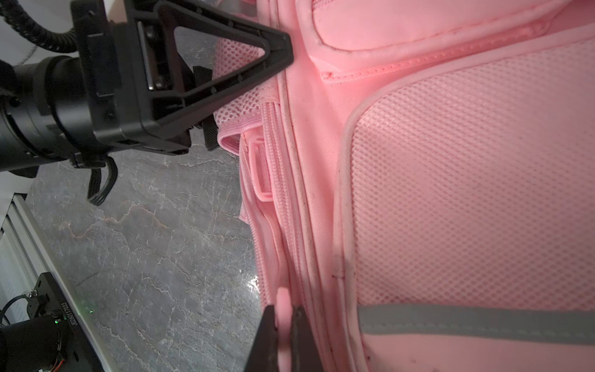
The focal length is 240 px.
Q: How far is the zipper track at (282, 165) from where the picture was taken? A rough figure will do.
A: The camera is separated from the zipper track at (282, 165) by 13 cm.
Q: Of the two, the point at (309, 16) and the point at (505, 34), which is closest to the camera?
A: For the point at (309, 16) versus the point at (505, 34), closer to the camera is the point at (505, 34).
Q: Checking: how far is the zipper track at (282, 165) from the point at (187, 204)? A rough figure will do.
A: As the crow flies, the zipper track at (282, 165) to the point at (187, 204) is 21 cm.
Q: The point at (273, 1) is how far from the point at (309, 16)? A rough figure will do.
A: The distance of the point at (309, 16) from the point at (273, 1) is about 3 cm.
